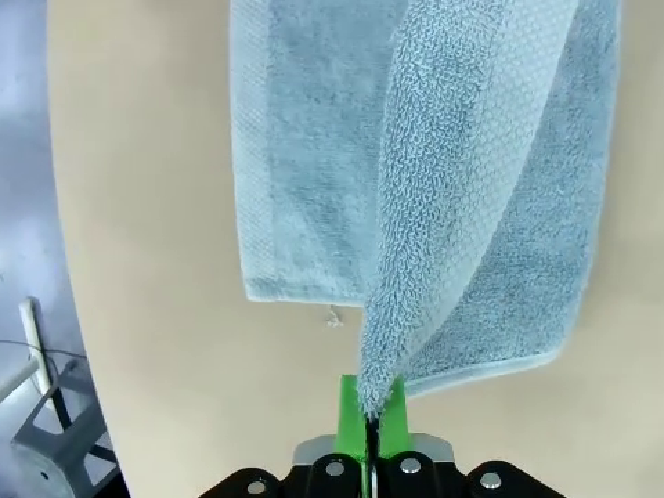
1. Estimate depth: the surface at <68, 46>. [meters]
approximately 0.248 m
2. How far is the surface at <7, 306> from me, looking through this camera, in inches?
approximately 66.9 in
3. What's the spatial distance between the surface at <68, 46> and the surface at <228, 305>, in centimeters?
approximately 18.0 cm
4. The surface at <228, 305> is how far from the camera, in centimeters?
approximately 28.0 cm
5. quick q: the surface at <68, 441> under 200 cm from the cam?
yes
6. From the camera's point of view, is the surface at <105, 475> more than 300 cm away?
no
